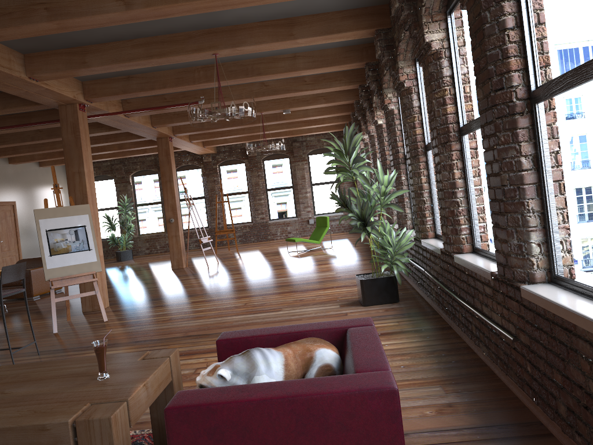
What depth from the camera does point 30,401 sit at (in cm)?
227

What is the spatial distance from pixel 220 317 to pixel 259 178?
10769 mm

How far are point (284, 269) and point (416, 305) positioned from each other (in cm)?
448

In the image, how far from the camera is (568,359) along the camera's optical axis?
7.62 ft

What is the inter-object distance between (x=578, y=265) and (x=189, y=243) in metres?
15.2

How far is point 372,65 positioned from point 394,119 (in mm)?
841

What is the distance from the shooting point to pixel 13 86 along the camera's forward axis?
630cm

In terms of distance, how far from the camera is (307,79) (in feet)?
29.0

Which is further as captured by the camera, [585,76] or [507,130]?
[507,130]

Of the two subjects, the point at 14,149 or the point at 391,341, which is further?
the point at 14,149

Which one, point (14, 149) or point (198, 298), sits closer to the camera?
point (198, 298)

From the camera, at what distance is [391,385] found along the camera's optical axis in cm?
185

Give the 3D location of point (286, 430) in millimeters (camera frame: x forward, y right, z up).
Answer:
(1851, -37, -835)

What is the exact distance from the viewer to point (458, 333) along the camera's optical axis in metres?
4.34

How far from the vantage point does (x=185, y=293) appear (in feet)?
27.1

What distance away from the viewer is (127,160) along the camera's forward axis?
16.9 m

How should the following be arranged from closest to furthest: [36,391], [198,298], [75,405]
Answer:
[75,405] → [36,391] → [198,298]

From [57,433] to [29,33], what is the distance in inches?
158

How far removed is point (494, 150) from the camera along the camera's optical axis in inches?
118

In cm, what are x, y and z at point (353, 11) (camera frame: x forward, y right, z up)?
(587, 65, 214)

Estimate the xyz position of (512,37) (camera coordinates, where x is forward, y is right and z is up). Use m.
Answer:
(2.79, 1.17, 0.88)

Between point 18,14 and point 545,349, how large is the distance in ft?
16.0

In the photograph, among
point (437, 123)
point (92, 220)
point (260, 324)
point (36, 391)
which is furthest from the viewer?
point (92, 220)
